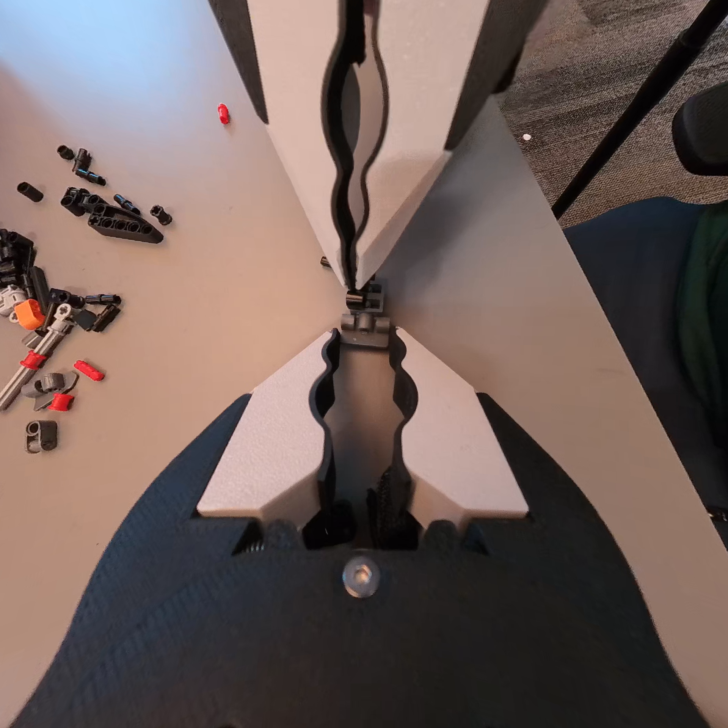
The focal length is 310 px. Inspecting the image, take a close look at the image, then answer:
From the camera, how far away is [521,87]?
1.108 meters

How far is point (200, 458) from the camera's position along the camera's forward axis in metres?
0.073

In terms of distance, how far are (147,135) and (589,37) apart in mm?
1730

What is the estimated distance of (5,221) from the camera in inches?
7.18

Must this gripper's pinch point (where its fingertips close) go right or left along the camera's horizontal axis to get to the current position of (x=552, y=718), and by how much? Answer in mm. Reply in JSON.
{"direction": "right", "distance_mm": 23}

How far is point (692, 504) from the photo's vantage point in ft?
0.424

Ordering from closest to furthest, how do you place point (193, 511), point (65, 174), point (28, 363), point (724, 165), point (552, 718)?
point (552, 718) < point (193, 511) < point (28, 363) < point (65, 174) < point (724, 165)

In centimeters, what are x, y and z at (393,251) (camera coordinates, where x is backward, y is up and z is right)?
(-16.5, 6.1, 1.6)

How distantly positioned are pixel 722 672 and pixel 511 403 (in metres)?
0.123

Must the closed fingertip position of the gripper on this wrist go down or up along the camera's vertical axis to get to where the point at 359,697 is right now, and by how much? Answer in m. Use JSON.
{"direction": "down", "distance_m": 0.057}

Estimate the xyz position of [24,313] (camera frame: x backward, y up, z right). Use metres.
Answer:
(-0.159, 0.026, -0.177)

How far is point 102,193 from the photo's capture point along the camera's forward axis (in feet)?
0.601

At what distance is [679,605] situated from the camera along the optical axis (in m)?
0.122

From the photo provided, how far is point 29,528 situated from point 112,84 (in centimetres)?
26.9

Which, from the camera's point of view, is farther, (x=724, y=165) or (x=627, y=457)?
(x=724, y=165)

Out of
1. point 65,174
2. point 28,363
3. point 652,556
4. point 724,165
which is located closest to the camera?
point 652,556

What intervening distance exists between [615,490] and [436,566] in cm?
12.9

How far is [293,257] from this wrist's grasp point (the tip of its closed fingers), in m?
0.059

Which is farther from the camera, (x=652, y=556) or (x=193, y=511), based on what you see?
(x=652, y=556)

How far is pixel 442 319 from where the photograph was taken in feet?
0.507

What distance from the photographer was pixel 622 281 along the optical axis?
239mm

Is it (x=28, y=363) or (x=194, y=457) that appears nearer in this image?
(x=194, y=457)

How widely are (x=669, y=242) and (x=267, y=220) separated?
0.995ft

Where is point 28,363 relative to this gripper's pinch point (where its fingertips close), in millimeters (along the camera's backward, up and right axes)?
(-3, -15, -170)

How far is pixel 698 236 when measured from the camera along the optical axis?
0.227 m

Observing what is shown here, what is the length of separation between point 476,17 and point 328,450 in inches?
4.28

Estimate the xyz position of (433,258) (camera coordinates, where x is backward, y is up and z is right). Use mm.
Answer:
(-162, 56, 37)
